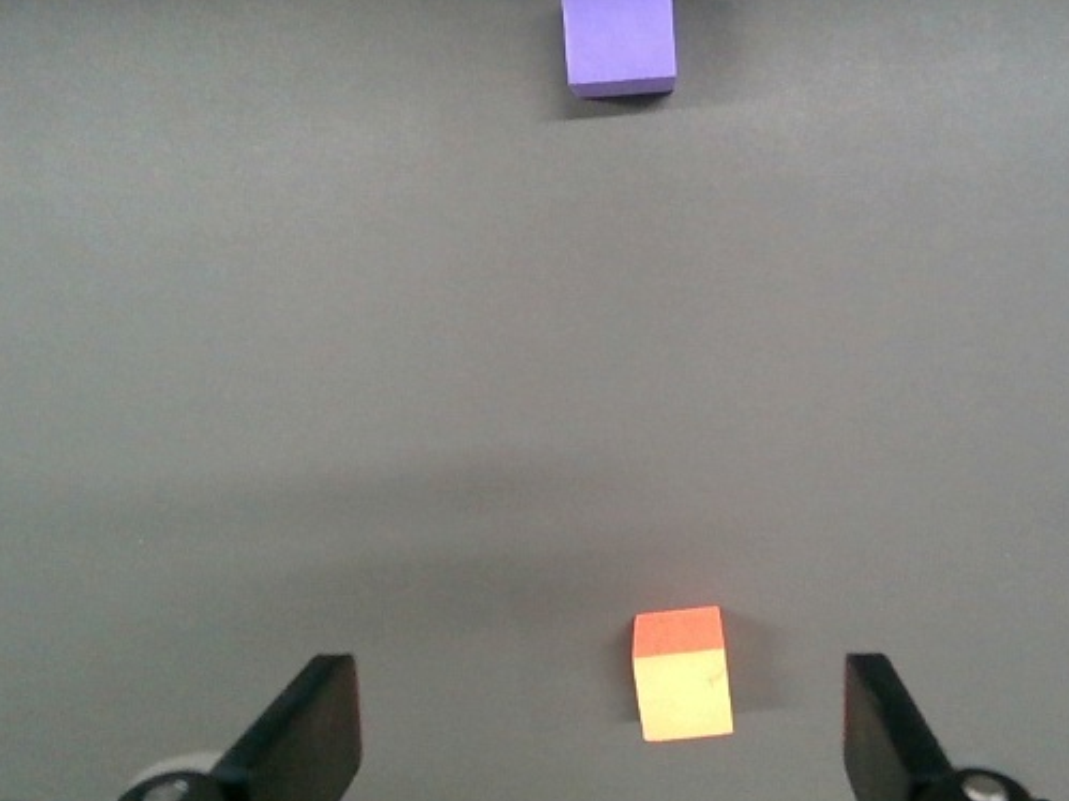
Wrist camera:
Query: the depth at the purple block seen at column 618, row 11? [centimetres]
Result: Looks like 45.7 centimetres.
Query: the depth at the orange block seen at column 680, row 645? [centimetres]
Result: Looks like 55.3 centimetres.
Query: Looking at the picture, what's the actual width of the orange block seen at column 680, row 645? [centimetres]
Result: Close to 6.1 centimetres.
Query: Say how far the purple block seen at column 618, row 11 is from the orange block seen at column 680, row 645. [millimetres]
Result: Estimated: 394 millimetres.
